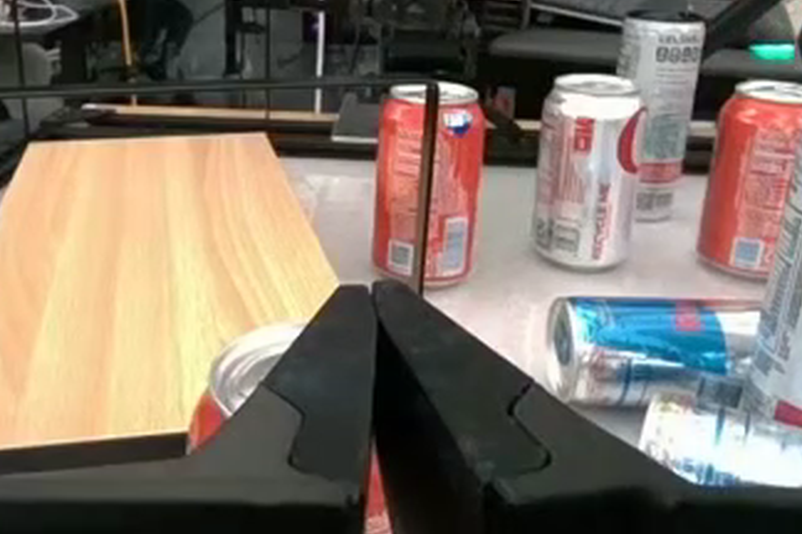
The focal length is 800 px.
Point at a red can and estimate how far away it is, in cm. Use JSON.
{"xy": [771, 107], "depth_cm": 49.2}
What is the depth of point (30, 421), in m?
0.312
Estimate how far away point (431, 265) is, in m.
0.499
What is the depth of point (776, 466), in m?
0.283
